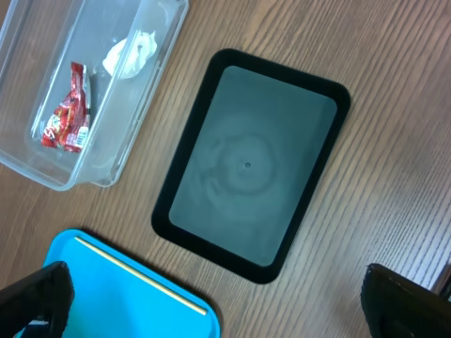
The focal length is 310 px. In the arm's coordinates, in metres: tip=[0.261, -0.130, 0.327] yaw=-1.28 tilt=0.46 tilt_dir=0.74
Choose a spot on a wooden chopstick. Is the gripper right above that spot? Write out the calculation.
Wooden chopstick: at (175, 296)
Where the gripper would land: (267, 190)
Gap right in the image: about -0.133 m
Gap up in the image: about -0.163 m
Image right, in the arm's axes = (cos(yaw), sin(yaw)) = (cos(-1.28), sin(-1.28)) = (0.287, -0.958)
Image up, in the arm's axes = (-sin(yaw), cos(yaw)) = (0.958, 0.287)
Move = gap right * image right + gap up * image up = -0.133 * (0.287, -0.958) + (-0.163) * (0.958, 0.287) = (-0.194, 0.081) m
Goal = tip + move = (0.261, -0.130) + (-0.194, 0.081) = (0.067, -0.049) m
Length of the move = sqrt((-0.194)^2 + 0.081^2) = 0.210 m
Lined up (within 0.02 m)? 0.210 >= 0.02, so no
